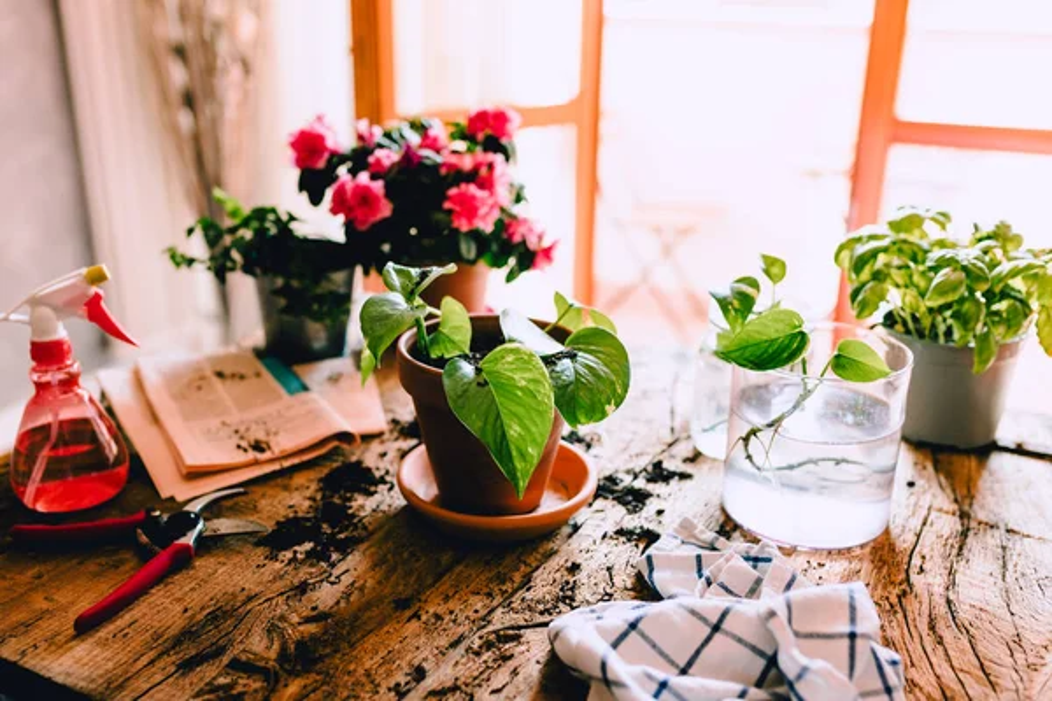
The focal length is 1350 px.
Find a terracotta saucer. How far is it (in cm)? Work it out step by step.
Position in the image: (502, 526)
Opposite edges: (405, 500), (595, 493)
Size in pixels = sqrt((595 - 405)^2 + (500 - 493)^2) = 190 px
True size: about 17.0 cm
Distance = focal length * true size / size in pixels = 1350 * 17.0 / 190 = 120.8 cm
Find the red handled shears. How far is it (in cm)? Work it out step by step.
Position in the image: (151, 537)
Opposite edges: (14, 540), (265, 526)
Size in pixels = sqrt((265 - 14)^2 + (540 - 526)^2) = 251 px
True size: about 21.5 cm
Distance = focal length * true size / size in pixels = 1350 * 21.5 / 251 = 115.6 cm
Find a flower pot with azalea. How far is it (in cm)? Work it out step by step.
Position in the image: (426, 198)
Opposite edges: (290, 142), (553, 244)
Size in pixels = sqrt((553 - 290)^2 + (244 - 142)^2) = 282 px
True size: about 31.0 cm
Distance = focal length * true size / size in pixels = 1350 * 31.0 / 282 = 148.4 cm
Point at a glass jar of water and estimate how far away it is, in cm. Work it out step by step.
Position in the image: (816, 446)
Opposite edges: (774, 540), (870, 332)
Size in pixels = sqrt((870 - 774)^2 + (540 - 332)^2) = 229 px
True size: about 20.0 cm
Distance = focal length * true size / size in pixels = 1350 * 20.0 / 229 = 117.9 cm
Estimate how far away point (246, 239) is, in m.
1.518
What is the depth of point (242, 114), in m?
1.983
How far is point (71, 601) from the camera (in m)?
1.090
